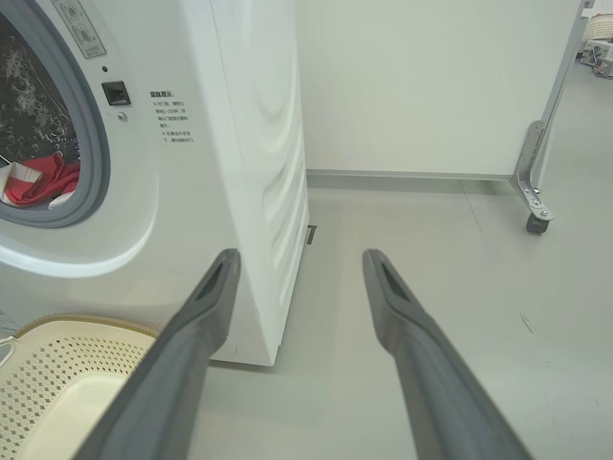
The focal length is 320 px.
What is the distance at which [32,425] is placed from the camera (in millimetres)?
459

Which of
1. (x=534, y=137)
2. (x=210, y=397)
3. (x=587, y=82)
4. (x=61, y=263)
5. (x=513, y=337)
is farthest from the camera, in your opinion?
(x=587, y=82)

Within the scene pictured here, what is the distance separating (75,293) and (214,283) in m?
0.515

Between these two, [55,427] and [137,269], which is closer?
[137,269]

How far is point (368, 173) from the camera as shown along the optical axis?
39.95 inches

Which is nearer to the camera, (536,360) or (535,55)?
(536,360)

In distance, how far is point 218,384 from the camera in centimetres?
54.1

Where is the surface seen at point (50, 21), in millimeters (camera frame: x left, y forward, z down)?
(230, 269, -188)

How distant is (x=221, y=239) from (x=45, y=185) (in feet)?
1.079

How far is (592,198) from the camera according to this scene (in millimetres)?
979

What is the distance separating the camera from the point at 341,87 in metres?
0.874

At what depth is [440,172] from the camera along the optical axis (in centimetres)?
97.9

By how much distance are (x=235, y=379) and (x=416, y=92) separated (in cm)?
81.8

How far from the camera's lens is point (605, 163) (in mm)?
1163

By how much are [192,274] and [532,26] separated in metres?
0.904

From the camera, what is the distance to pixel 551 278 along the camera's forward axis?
72.2cm

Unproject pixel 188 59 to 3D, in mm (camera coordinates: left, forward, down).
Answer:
(97, 257, -139)

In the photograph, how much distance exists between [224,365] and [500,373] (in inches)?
19.72

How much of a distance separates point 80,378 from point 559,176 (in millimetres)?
1480

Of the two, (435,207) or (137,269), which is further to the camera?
(435,207)

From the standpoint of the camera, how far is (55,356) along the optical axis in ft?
1.658

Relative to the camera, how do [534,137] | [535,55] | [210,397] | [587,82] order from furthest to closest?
[587,82] > [534,137] > [535,55] > [210,397]

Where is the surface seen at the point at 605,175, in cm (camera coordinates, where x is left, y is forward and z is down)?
(-101.2, 109.5, -18.6)
